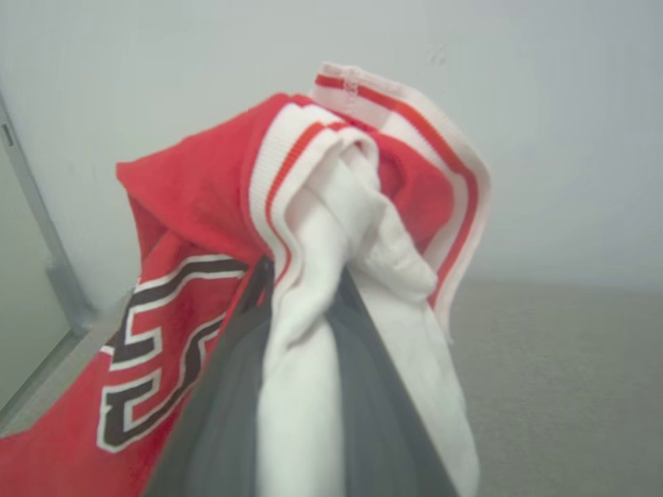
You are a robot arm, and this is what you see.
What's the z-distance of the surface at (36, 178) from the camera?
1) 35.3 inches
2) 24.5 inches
2

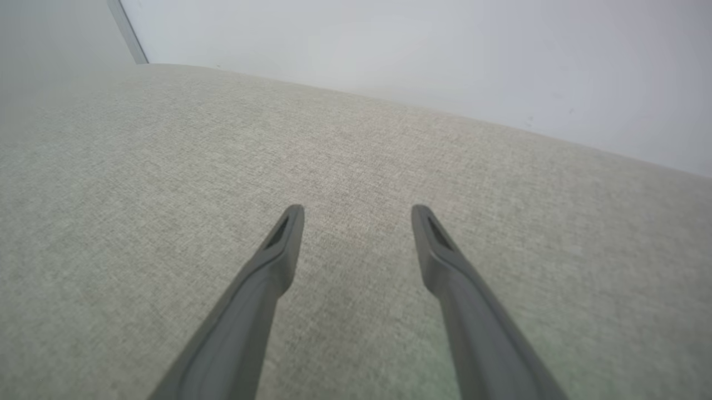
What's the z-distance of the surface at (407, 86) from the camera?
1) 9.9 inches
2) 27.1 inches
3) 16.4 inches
3

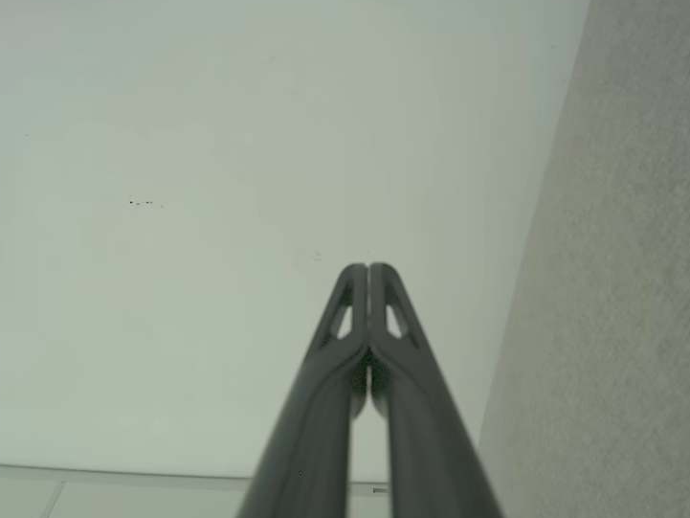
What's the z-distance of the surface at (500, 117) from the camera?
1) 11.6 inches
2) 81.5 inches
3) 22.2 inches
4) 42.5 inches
3

